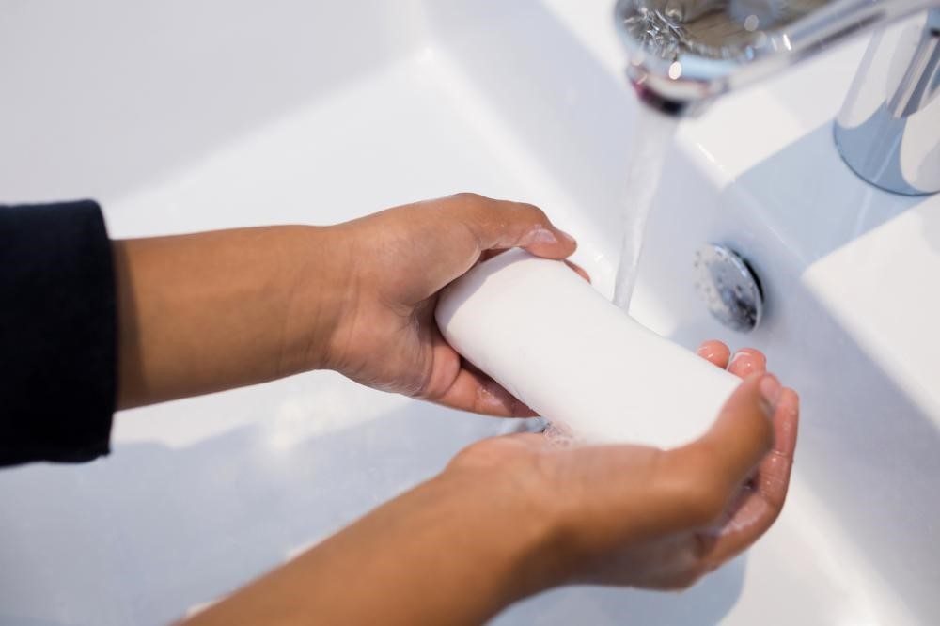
What's the depth of the chrome drain cover in this frame?
A) 41.3 cm
B) 21.4 cm
Answer: A) 41.3 cm
Roughly how long would you say the chrome drain cover is?
A) 4.8 cm
B) 3.0 cm
Answer: B) 3.0 cm
